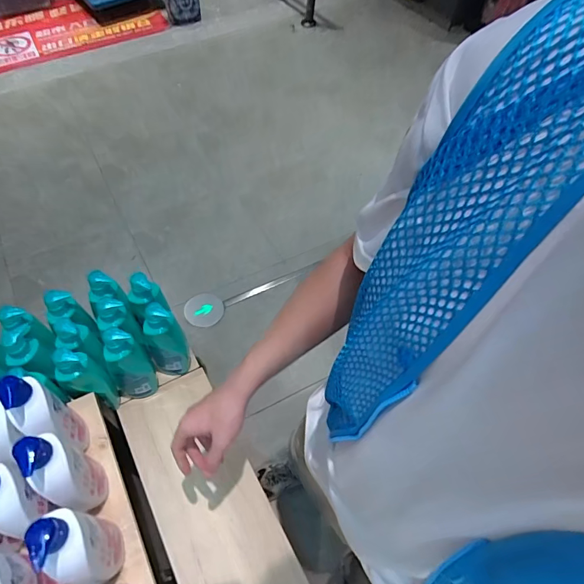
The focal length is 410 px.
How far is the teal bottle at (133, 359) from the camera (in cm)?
78.8
